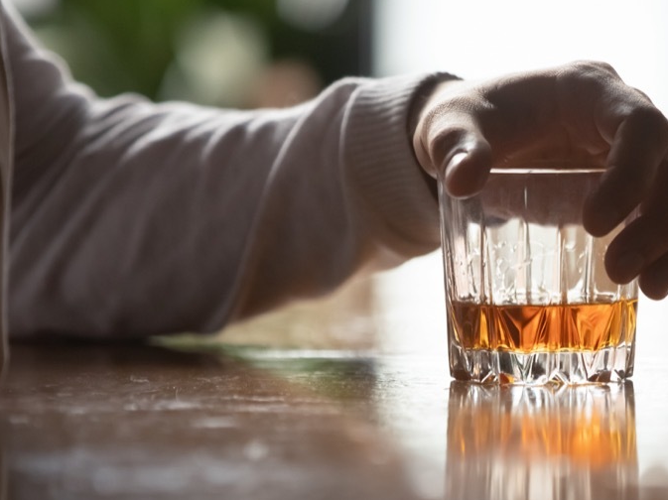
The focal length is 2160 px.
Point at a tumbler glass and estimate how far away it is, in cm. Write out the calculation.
Position in the image: (533, 285)
Endpoints: (492, 171), (569, 382)
Apparent span = sqrt((569 - 492)^2 + (382 - 171)^2) = 225 px
True span: about 9.6 cm
Depth = focal length * true span / apparent span = 2160 * 9.6 / 225 = 92.2 cm
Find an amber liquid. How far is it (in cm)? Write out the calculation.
Position in the image: (544, 326)
Endpoints: (453, 326), (631, 324)
Apparent span = sqrt((631 - 453)^2 + (326 - 324)^2) = 178 px
True span: about 7.7 cm
Depth = focal length * true span / apparent span = 2160 * 7.7 / 178 = 93.4 cm
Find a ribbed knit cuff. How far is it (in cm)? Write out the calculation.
Position in the image: (391, 165)
Endpoints: (372, 81), (413, 255)
Apparent span = sqrt((413 - 372)^2 + (255 - 81)^2) = 179 px
True span: about 8.8 cm
Depth = focal length * true span / apparent span = 2160 * 8.8 / 179 = 106.2 cm
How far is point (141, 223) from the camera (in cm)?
115.4
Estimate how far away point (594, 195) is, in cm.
89.0
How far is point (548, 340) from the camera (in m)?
0.923
